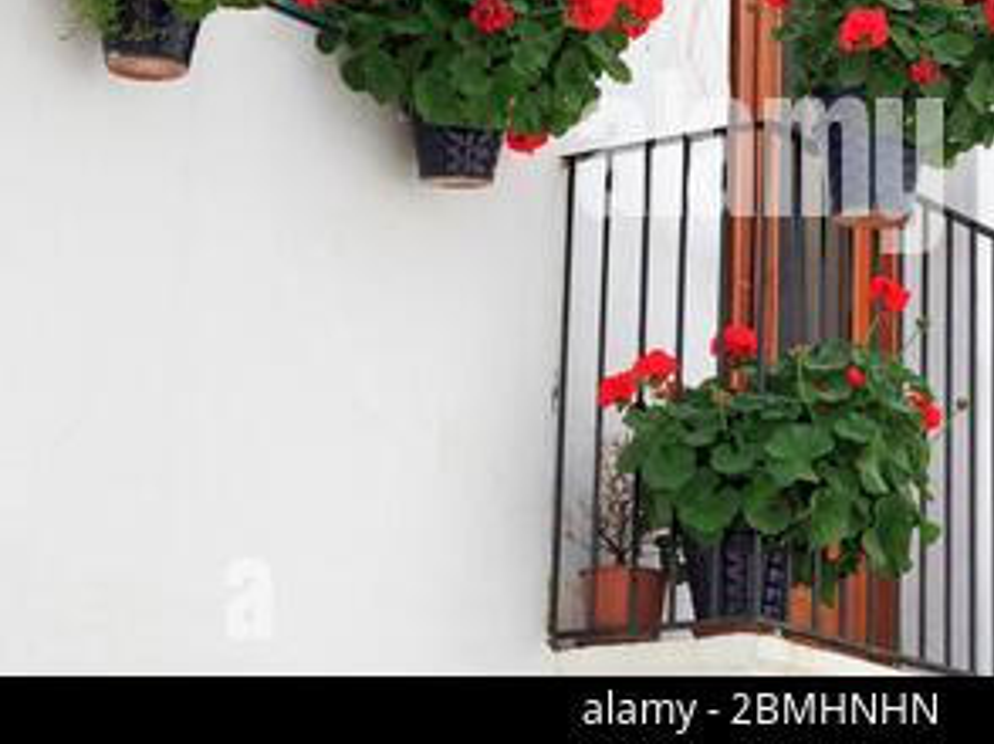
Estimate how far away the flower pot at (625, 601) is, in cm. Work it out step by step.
Edges: (586, 601), (664, 601)
Real size ≈ 16.3 cm
Apparent size = 664 - 586 = 78 px
Focal length ≈ 3030 px
Depth = focal length · real size / apparent size = 3030 · 16.3 / 78 = 633.2 cm
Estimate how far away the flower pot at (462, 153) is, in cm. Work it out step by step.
Edges: (413, 149), (502, 149)
Real size ≈ 18.4 cm
Apparent size = 502 - 413 = 89 px
Depth = focal length · real size / apparent size = 3030 · 18.4 / 89 = 626.4 cm
